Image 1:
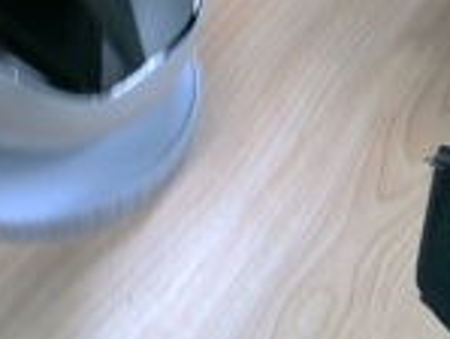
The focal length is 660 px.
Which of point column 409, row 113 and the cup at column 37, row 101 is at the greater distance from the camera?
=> Point column 409, row 113
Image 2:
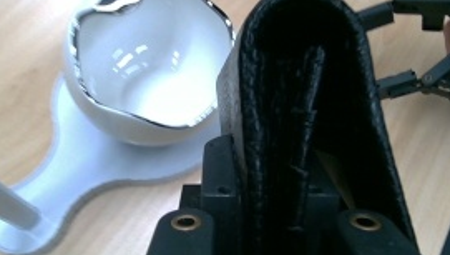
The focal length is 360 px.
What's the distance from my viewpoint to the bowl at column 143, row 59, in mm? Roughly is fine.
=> 343 millimeters
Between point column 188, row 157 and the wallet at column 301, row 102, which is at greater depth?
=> Point column 188, row 157
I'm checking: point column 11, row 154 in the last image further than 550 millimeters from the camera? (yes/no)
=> No
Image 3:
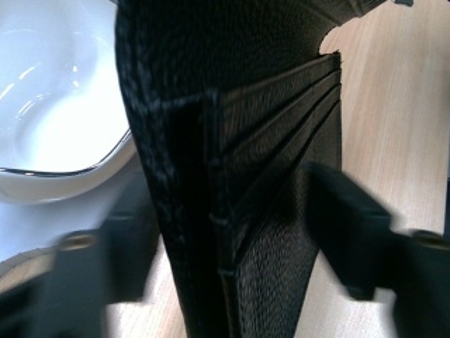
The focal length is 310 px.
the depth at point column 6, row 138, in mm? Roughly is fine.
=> 197 millimeters
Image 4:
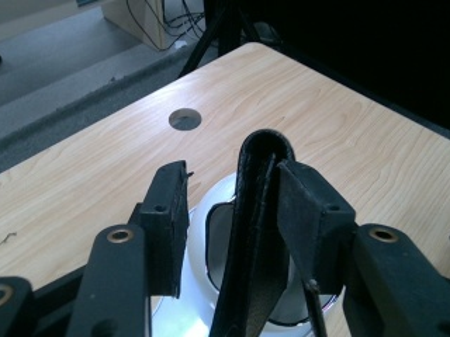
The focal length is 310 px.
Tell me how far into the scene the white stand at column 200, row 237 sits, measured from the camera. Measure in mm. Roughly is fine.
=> 228 millimeters
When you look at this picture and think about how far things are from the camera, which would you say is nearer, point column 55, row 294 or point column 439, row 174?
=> Point column 55, row 294
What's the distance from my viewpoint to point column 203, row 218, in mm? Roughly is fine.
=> 234 millimeters
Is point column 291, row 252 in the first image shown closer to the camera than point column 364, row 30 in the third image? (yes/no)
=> Yes
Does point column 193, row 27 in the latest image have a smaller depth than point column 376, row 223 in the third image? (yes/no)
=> No
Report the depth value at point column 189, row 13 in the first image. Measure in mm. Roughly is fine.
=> 265 millimeters
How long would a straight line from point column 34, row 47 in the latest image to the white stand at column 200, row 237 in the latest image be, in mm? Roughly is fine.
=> 1798 millimeters
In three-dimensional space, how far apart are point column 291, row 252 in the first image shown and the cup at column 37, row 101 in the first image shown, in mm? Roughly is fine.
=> 125 millimeters
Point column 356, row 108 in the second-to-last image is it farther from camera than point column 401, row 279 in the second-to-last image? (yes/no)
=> Yes
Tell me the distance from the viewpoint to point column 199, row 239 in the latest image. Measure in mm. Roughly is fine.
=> 229 millimeters
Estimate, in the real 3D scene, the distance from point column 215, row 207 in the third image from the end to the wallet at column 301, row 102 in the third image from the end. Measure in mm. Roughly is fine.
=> 31 millimeters
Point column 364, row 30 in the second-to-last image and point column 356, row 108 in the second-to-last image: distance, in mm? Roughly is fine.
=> 106 millimeters
